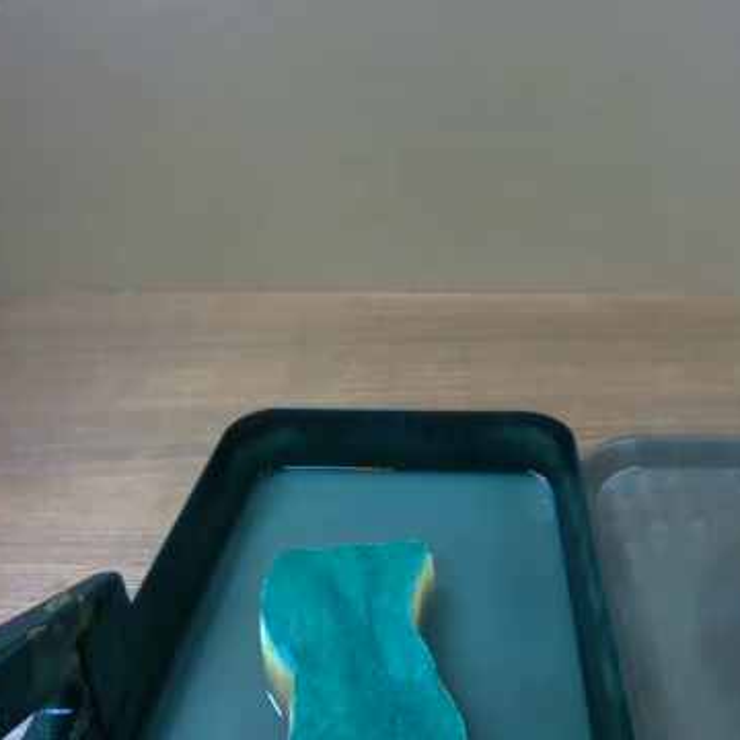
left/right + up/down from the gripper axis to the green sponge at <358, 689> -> 1.6 inches left, 5.2 inches down
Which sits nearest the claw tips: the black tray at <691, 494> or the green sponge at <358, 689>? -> the green sponge
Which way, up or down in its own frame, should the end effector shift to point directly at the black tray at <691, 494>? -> down
